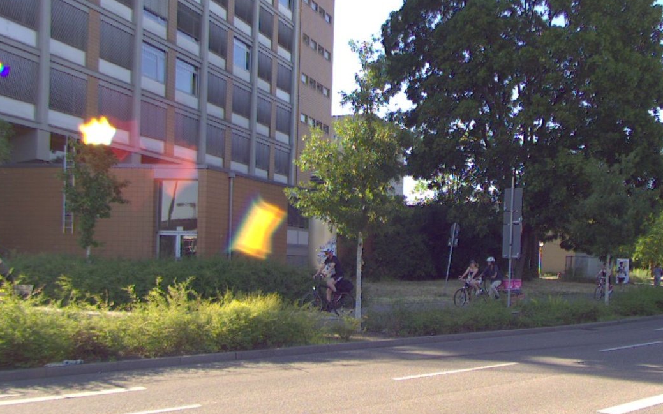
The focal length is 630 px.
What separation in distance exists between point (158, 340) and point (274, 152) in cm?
4600

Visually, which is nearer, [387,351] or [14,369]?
[14,369]

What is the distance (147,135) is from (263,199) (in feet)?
48.3

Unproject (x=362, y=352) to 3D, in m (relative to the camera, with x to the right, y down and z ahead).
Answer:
(0.57, 2.57, 11.44)

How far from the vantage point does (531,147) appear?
1210 inches

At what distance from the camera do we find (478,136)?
35190mm

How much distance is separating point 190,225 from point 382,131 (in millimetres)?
18120

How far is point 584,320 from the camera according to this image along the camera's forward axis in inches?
723

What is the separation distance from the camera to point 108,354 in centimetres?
981

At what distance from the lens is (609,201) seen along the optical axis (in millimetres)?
20723

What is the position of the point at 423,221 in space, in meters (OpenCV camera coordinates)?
(6.46, 1.02, 44.10)

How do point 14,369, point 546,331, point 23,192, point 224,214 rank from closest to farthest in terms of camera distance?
point 14,369
point 546,331
point 224,214
point 23,192

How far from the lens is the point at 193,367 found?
375 inches

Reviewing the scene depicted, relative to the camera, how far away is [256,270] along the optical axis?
18992mm

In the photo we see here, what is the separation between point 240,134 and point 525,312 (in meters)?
37.0

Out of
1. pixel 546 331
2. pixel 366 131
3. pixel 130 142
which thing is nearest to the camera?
pixel 366 131

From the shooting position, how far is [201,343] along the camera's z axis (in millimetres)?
10837

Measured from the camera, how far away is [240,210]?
92.3 feet

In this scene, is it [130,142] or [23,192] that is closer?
[23,192]

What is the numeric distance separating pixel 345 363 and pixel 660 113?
29.2 meters

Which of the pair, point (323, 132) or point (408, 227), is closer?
point (323, 132)

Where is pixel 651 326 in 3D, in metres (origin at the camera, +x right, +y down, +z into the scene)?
(8.99, 3.24, 17.28)

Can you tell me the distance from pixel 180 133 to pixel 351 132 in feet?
107
